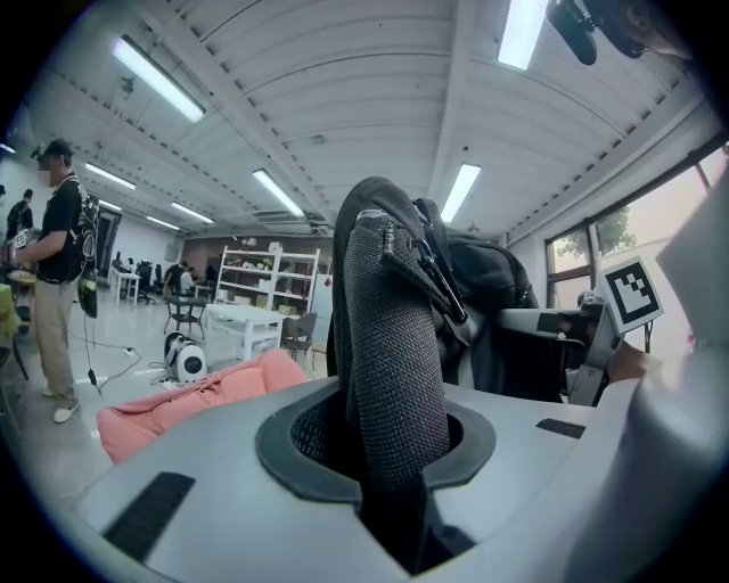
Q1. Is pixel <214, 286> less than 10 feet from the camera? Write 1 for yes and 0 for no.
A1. 0

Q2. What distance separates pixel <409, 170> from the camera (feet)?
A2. 6.6 feet

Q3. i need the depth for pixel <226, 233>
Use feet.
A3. 14.4 feet

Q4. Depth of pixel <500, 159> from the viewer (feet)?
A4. 4.7 feet

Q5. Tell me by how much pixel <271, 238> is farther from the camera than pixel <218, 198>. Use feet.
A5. 4.4 feet

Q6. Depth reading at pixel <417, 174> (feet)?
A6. 6.8 feet

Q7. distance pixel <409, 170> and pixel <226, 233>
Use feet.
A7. 18.3 feet

